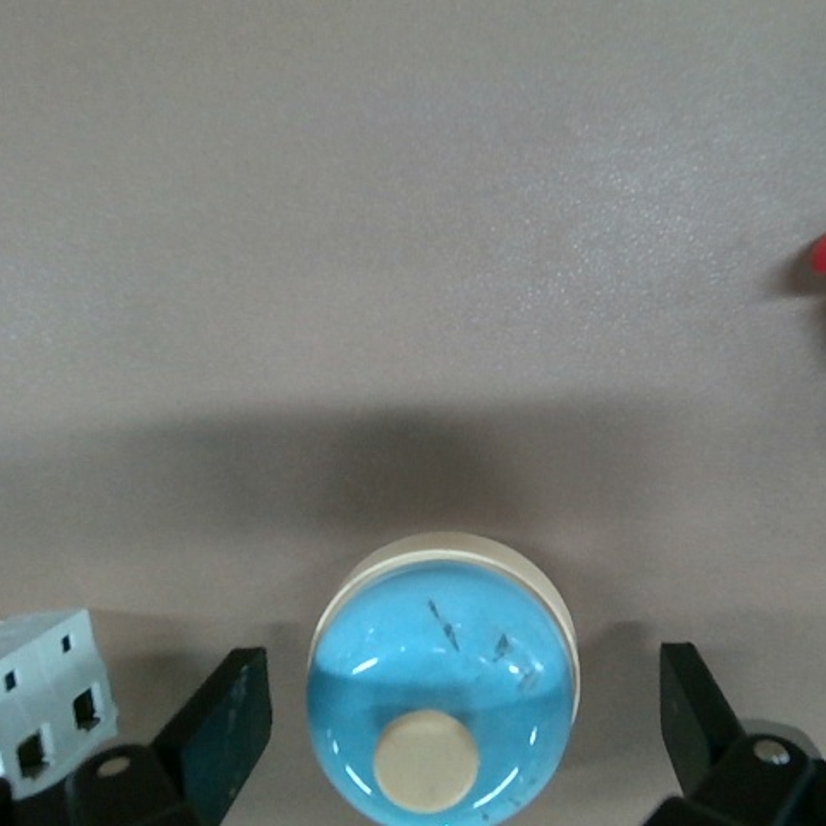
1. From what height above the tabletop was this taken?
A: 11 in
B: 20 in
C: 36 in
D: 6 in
D
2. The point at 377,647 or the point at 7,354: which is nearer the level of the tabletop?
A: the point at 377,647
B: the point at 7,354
B
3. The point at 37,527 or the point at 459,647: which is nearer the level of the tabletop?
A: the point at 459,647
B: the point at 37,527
B
